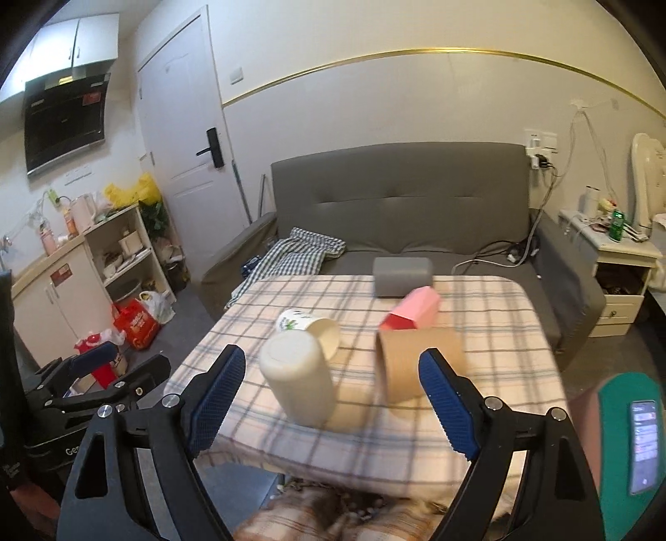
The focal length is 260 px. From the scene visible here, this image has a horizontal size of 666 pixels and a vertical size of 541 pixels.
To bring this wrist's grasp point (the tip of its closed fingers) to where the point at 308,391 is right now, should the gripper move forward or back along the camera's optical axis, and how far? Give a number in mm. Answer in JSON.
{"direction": "forward", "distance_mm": 106}

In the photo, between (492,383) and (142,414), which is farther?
(492,383)

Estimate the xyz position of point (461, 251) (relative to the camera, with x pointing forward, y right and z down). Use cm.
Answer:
(93.7, 51.7, -11.0)

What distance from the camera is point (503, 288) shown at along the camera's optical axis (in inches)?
15.93

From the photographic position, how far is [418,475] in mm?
186

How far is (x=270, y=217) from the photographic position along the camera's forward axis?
1.233m

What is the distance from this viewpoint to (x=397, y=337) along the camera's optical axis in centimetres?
25.5

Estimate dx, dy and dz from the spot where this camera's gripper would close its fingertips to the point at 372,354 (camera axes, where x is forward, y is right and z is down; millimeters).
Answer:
(218, 54, 69)

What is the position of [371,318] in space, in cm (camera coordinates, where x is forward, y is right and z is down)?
(41.5, 6.4, 6.4)

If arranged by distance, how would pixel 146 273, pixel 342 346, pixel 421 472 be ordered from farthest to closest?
pixel 146 273 → pixel 342 346 → pixel 421 472

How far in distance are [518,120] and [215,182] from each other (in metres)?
1.647

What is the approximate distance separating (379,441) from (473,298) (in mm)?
298

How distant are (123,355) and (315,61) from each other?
193.2cm

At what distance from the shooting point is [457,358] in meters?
0.238

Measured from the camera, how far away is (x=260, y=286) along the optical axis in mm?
574

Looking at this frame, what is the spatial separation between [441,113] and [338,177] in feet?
1.715

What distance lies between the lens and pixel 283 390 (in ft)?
0.758

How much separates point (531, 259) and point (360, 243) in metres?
0.726

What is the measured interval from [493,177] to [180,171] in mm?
1841

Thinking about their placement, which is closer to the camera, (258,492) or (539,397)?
(539,397)

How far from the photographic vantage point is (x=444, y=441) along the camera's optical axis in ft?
0.694

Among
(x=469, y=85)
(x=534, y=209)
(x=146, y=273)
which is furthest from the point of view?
(x=146, y=273)

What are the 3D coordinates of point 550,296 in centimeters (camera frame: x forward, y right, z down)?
(60.1, 69.3, 5.6)

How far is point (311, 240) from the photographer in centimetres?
111.1

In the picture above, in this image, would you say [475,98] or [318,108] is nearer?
[475,98]

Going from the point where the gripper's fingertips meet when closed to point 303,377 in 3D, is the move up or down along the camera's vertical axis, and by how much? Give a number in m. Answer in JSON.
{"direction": "down", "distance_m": 0.055}

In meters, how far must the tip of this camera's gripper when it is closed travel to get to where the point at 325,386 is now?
0.143
